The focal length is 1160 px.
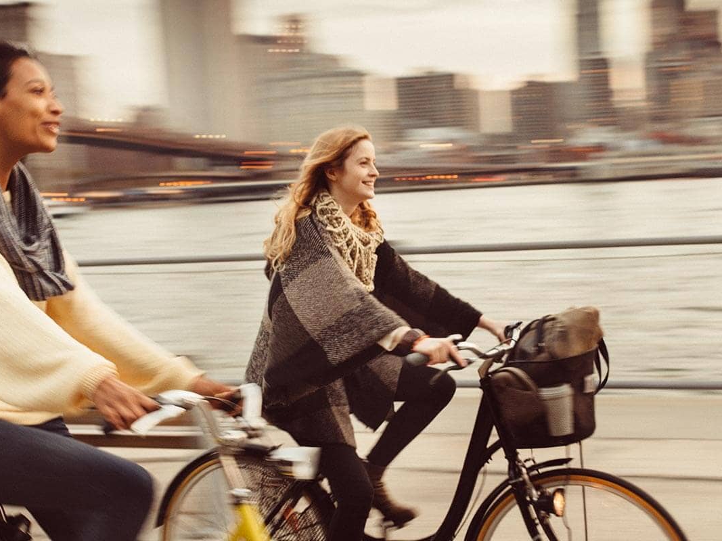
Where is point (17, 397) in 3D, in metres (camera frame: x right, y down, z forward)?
(-0.55, 0.20, 1.88)

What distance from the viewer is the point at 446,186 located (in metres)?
62.3

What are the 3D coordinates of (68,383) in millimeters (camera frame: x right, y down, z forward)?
(-460, 178, 1841)

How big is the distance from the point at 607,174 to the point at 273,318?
72.9 meters

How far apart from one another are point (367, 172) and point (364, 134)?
0.10 metres

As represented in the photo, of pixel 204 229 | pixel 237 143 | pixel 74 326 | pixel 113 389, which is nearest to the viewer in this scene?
pixel 113 389

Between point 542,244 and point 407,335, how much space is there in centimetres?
413

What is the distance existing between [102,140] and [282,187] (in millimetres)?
36360

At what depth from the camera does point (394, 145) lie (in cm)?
5666

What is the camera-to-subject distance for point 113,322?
7.62ft

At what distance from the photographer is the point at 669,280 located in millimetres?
7632

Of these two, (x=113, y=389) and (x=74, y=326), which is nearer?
(x=113, y=389)

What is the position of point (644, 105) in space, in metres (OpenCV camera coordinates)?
(18.09, -10.56, 73.80)

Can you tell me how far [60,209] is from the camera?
38.1 meters

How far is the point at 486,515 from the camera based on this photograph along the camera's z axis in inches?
109

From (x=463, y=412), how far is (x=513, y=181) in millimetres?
61324

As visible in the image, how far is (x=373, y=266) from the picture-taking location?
10.4ft

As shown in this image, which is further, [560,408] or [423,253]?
[423,253]

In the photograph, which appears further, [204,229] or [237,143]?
[204,229]

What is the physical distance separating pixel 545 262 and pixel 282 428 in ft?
13.6

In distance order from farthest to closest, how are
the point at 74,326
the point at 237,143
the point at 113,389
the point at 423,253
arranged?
the point at 237,143
the point at 423,253
the point at 74,326
the point at 113,389

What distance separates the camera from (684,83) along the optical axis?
74.0 metres

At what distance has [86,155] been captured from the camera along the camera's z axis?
146ft
